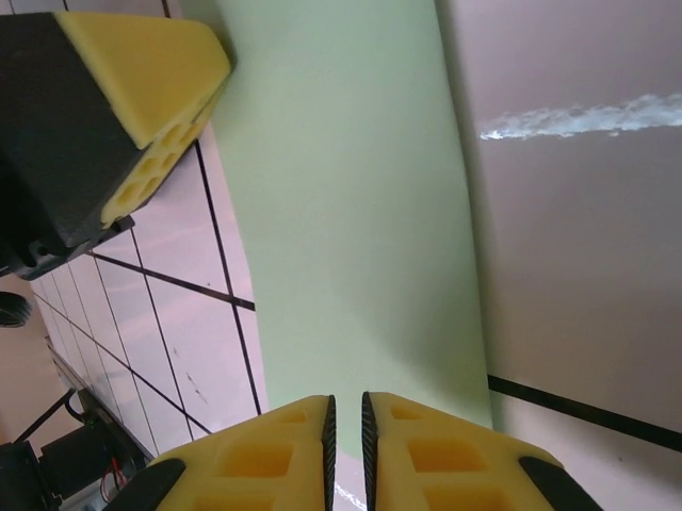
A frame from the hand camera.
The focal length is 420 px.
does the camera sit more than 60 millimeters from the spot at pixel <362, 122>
yes

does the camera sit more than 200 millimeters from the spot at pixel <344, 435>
no

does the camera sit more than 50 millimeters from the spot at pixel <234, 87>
yes

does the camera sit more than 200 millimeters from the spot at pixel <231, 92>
no

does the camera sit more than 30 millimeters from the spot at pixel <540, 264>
yes

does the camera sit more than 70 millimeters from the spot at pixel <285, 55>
yes

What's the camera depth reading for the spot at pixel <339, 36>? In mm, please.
99

